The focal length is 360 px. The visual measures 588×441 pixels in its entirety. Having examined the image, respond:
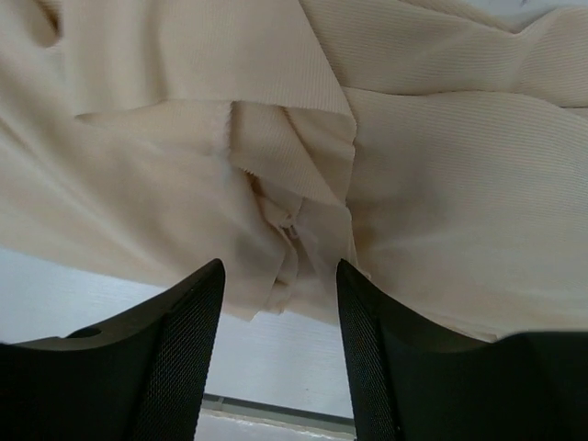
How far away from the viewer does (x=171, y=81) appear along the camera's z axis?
11.9 cm

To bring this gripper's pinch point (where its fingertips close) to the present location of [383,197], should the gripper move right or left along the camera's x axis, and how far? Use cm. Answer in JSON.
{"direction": "right", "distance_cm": 4.3}

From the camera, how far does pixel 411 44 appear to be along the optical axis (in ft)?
0.377

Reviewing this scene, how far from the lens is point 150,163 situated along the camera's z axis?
0.148m

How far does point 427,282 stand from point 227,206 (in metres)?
0.101

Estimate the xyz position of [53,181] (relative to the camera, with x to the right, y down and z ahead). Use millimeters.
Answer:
(-106, -20, 157)

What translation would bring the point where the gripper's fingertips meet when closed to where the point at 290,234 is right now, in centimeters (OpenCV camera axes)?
(0.5, -1.3, 1.2)

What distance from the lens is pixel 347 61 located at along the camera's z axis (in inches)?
4.73

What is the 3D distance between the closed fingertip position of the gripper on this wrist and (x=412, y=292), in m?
0.071

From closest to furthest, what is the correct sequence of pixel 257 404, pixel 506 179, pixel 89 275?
pixel 506 179 < pixel 89 275 < pixel 257 404

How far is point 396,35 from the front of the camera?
0.114m

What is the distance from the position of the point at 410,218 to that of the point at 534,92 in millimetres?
60

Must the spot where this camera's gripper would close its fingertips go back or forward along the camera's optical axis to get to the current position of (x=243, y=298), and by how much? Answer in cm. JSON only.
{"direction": "forward", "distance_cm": 4.1}

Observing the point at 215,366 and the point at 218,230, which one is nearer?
the point at 218,230

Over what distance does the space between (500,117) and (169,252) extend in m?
0.150

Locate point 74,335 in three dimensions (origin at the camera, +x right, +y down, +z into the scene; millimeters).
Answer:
(-45, 23, 73)

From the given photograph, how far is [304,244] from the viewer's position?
0.161m

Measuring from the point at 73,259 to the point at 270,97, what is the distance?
5.89 inches

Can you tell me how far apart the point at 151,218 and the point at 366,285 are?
106mm

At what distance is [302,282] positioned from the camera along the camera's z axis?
184 millimetres

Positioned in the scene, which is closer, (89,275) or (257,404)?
(89,275)

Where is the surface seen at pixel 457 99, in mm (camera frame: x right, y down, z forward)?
(55, -42, 120)

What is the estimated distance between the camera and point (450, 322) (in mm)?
180

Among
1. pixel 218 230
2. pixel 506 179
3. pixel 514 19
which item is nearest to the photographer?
pixel 514 19

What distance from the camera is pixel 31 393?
0.148 feet

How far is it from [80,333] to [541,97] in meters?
0.149
